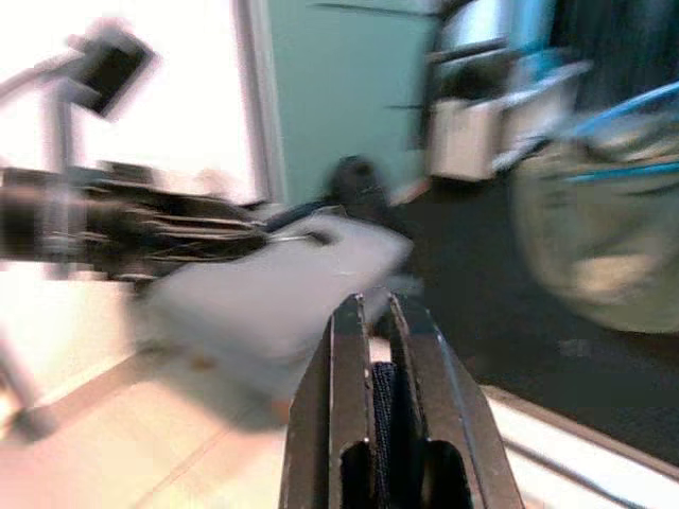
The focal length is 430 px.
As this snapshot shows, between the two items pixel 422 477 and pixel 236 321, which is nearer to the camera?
pixel 422 477

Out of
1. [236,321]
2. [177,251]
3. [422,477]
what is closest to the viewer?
[422,477]

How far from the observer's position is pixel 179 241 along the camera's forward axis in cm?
21.9

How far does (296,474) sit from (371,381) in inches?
0.78

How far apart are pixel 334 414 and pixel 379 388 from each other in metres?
0.016

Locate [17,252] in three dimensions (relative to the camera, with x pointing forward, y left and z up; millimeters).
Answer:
(210, 161, -3)

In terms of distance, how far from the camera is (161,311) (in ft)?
2.992

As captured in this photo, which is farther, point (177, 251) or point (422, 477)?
point (177, 251)

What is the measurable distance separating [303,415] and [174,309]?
908 mm

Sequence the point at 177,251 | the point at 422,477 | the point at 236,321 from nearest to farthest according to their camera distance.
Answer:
the point at 422,477
the point at 177,251
the point at 236,321

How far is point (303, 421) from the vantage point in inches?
2.69

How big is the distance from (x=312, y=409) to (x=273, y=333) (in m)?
0.814

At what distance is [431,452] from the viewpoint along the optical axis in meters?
0.065

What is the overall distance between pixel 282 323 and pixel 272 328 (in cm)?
2.4

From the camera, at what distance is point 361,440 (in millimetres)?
63

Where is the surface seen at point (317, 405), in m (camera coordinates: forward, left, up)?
(0.070, 0.004, -0.026)

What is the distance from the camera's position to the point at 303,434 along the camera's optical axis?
66mm

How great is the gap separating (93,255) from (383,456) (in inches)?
7.62

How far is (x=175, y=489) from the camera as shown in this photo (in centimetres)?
90.1

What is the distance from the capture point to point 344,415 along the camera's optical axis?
6.7 centimetres

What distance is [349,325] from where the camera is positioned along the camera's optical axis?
3.40 inches

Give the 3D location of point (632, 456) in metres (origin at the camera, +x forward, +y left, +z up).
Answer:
(0.894, -0.619, -0.443)

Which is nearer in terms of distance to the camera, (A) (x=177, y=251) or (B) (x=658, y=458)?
(A) (x=177, y=251)
